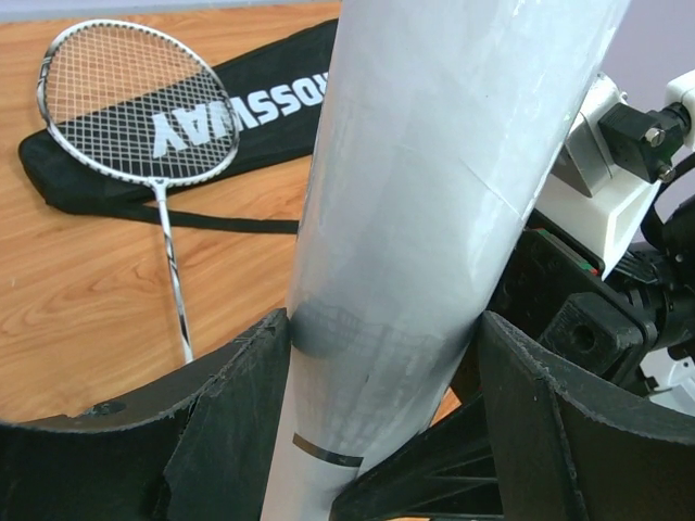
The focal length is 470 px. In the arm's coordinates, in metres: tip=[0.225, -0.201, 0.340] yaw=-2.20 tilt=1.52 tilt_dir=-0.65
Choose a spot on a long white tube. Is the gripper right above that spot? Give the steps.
Long white tube: pixel (462, 75)
Spot straight below the gripper: (384, 320)
Offset right in the image ≈ -0.018 m (measured parallel to the ground, though from here the point appears right of the landing spot)
Offset up in the image ≈ 0.019 m
Image right, in the arm's axes = (cos(yaw), sin(yaw)) = (cos(-2.20), sin(-2.20)) = (-0.589, -0.808)
Image up, in the arm's axes = (-sin(yaw), cos(yaw)) = (0.808, -0.589)
Move = offset right * image right + offset up * image up = -0.018 * (-0.589, -0.808) + 0.019 * (0.808, -0.589) = (0.026, 0.003) m
New position = tip + move = (0.225, -0.201) + (0.026, 0.003) = (0.251, -0.198) m
Distance to move = sqrt(0.026^2 + 0.003^2) = 0.026 m
Lined up (within 0.02 m)? 0.026 >= 0.02, so no
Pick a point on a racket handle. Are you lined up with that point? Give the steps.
Racket handle: pixel (158, 185)
Spot straight below the gripper: (384, 320)
Offset right in the image ≈ -0.117 m
Offset up in the image ≈ 0.272 m
Image right, in the arm's axes = (cos(yaw), sin(yaw)) = (cos(-2.20), sin(-2.20)) = (-0.589, -0.808)
Image up, in the arm's axes = (-sin(yaw), cos(yaw)) = (0.808, -0.589)
Move = offset right * image right + offset up * image up = -0.117 * (-0.589, -0.808) + 0.272 * (0.808, -0.589) = (0.289, -0.066) m
New position = tip + move = (0.225, -0.201) + (0.289, -0.066) = (0.514, -0.267) m
Distance to move = sqrt(0.289^2 + (-0.066)^2) = 0.296 m
Lined up (within 0.02 m)? 0.296 >= 0.02, so no
